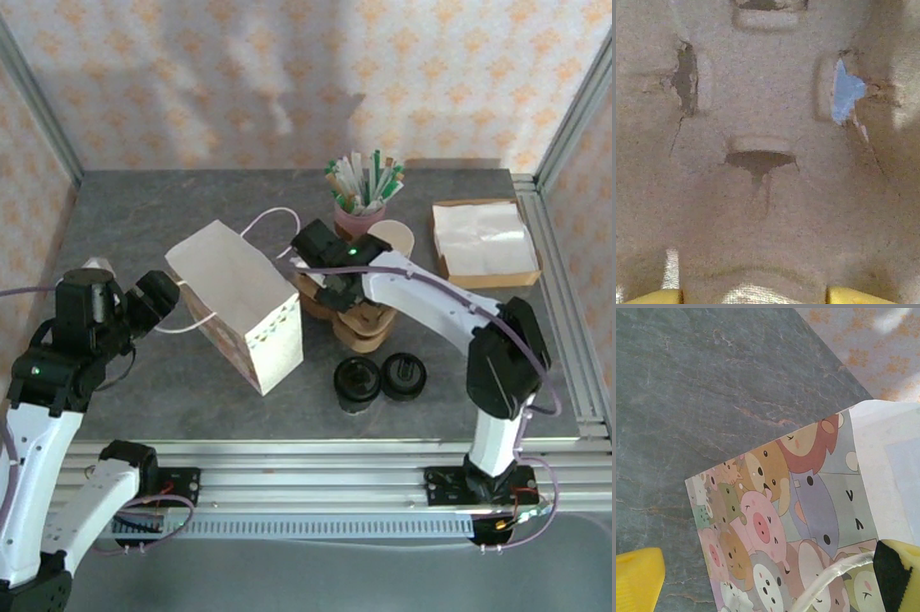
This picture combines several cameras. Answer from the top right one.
What's the depth to pixel (653, 213)?
(A) 96 mm
(B) 151 mm
Answer:
(A)
What's the depth to pixel (620, 146)?
(A) 91 mm
(B) 131 mm
Answer:
(A)
What's the depth to pixel (782, 198)?
(A) 73 mm
(B) 102 mm
Answer:
(B)
